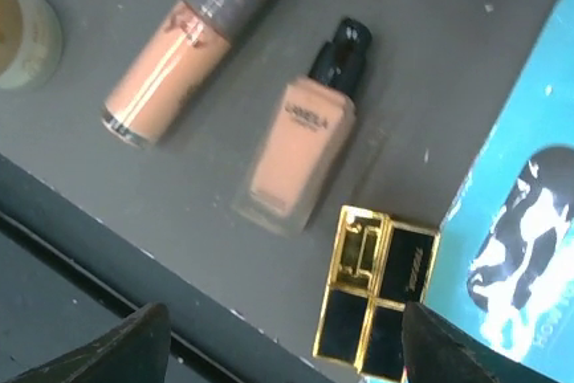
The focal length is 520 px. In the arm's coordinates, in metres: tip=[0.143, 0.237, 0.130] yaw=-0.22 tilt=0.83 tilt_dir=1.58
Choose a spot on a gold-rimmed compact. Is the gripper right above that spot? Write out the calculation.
Gold-rimmed compact: pixel (382, 261)
Where the gripper would land: (338, 271)
Offset right in the picture ≈ 0.020 m
Offset up in the picture ≈ 0.006 m
Picture right, in the arm's axes = (cos(yaw), sin(yaw)) = (cos(-0.22), sin(-0.22)) = (0.976, -0.218)
Picture up, in the arm's axes = (-sin(yaw), cos(yaw)) = (0.218, 0.976)
Move = offset right × picture right + offset up × picture up = 0.020 × (0.976, -0.218) + 0.006 × (0.218, 0.976) = (0.021, 0.001) m
Goal = tip + move = (0.143, 0.237) + (0.021, 0.001) = (0.164, 0.238) m
Length of the move = √(0.021² + 0.001²) = 0.021 m
Lined up (within 0.02 m)? 0.021 ≥ 0.02, so no
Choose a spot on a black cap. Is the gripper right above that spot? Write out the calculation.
Black cap: pixel (338, 66)
Where the gripper would land: (338, 271)
Offset right in the picture ≈ 0.000 m
Offset up in the picture ≈ 0.093 m
Picture right, in the arm's axes = (cos(yaw), sin(yaw)) = (cos(-0.22), sin(-0.22)) = (0.976, -0.218)
Picture up, in the arm's axes = (-sin(yaw), cos(yaw)) = (0.218, 0.976)
Move = offset right × picture right + offset up × picture up = 0.000 × (0.976, -0.218) + 0.093 × (0.218, 0.976) = (0.020, 0.091) m
Goal = tip + move = (0.143, 0.237) + (0.020, 0.091) = (0.163, 0.328) m
Length of the move = √(0.020² + 0.091²) = 0.093 m
Lined up (within 0.02 m)? 0.093 ≥ 0.02, so no
